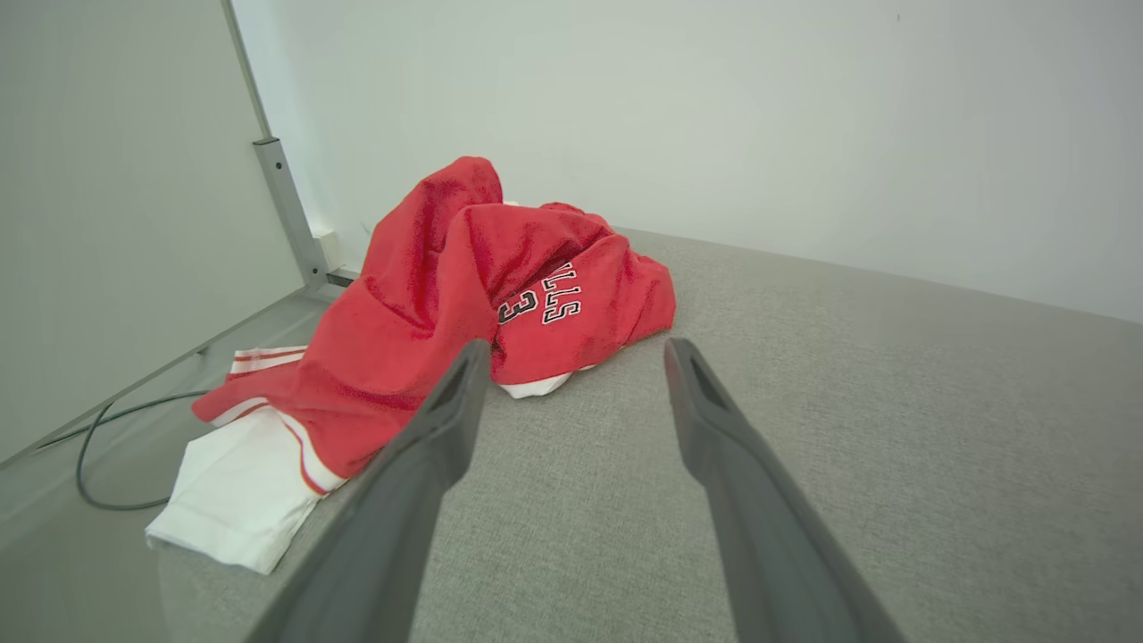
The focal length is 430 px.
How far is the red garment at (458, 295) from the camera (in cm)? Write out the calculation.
Real size ≈ 32.8 cm
Edge pixels: (208, 421), (605, 222)
Apparent size = √((605 - 208)² + (421 - 222)²) = 444 px
Depth = focal length · real size / apparent size = 430 · 32.8 / 444 = 31.8 cm
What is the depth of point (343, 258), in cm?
102.8
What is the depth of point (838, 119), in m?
0.547
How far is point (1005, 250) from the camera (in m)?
0.550
